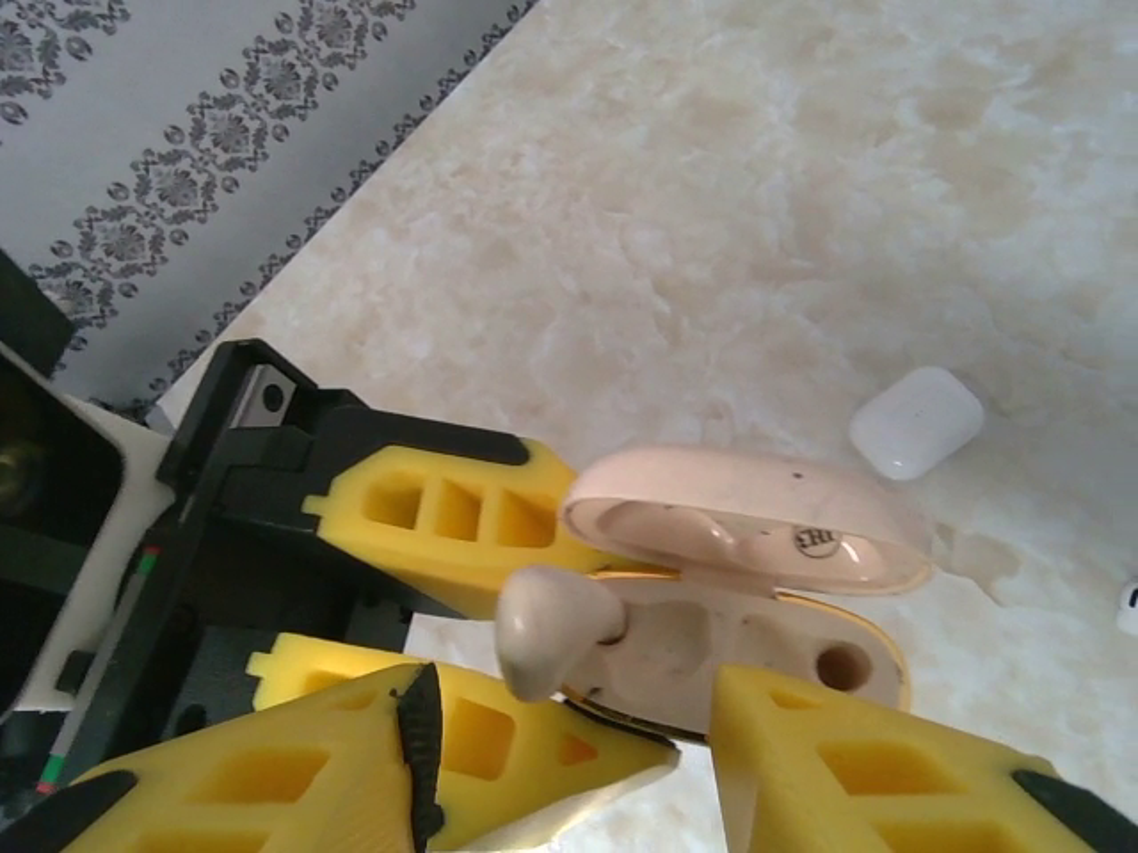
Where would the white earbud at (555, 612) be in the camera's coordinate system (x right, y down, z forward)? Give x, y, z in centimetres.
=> (-0.2, 2.4, 9.5)
